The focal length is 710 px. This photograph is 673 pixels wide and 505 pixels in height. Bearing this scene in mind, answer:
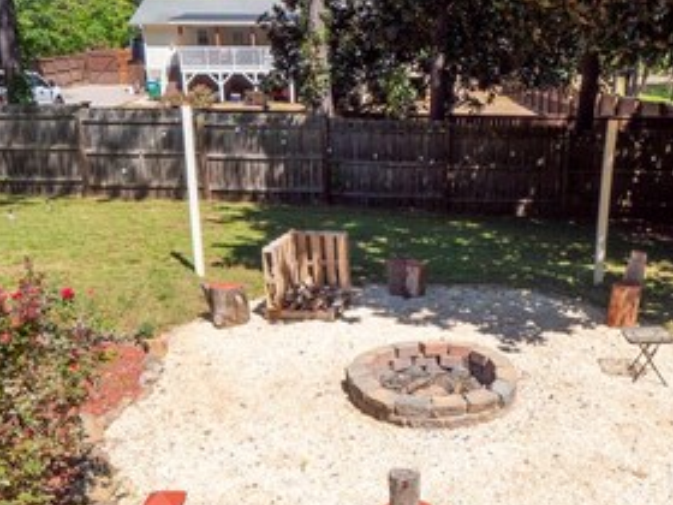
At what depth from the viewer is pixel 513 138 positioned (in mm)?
12549

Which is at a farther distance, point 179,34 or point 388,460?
point 179,34

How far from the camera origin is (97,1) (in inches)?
1547

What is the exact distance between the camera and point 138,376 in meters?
6.82

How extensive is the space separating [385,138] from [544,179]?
295 cm

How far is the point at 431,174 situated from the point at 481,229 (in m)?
1.64

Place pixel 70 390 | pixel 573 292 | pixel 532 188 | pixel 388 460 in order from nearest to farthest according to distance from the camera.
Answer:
1. pixel 70 390
2. pixel 388 460
3. pixel 573 292
4. pixel 532 188

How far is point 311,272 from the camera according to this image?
28.2 feet

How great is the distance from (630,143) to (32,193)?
11274 mm

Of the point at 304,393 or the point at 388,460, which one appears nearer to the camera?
the point at 388,460

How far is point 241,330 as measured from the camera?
25.8 feet

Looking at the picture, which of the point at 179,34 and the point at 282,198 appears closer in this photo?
the point at 282,198

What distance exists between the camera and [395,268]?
8685 mm

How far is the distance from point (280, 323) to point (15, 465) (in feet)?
13.3

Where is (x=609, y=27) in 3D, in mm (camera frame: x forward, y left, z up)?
(7818, -3043, 2450)

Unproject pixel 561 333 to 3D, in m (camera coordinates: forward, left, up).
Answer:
(7.48, -2.48, -0.89)

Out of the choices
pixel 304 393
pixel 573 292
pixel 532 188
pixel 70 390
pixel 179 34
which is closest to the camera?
pixel 70 390

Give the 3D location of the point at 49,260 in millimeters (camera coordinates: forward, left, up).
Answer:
(10343, 3886, -179)

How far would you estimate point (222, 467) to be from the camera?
537 cm

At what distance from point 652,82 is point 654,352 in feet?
134

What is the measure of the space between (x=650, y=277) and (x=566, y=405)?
13.7ft

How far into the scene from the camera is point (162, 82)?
121ft

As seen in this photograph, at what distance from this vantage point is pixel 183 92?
112 feet
